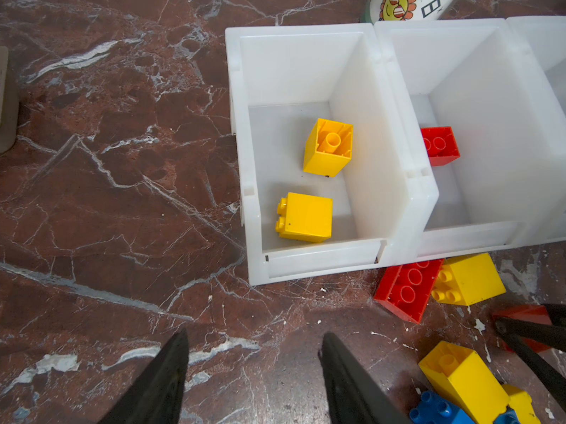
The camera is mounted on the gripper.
Prompt: From the wrist camera's view, if the gripper slides left, is it moving toward or away from the long red lego at 408,281?
Response: away from

Prompt: After a horizontal mirror of the image, is the yellow lego at 330,140 found to the left or right of the yellow brick at 521,399?
Response: right

Prompt: If the yellow brick at 521,399 slides right in the image, does the sideways gap between it and the yellow lego at 330,140 get smaller?
Response: no

Prompt: If this picture were rotated 90 degrees counterclockwise, which of the long red lego at 408,281 or the yellow brick at 521,399 would be further left?
Response: the long red lego

Prompt: Turned upside down, would this picture show the yellow block at 459,376 on the gripper's right?
Response: no

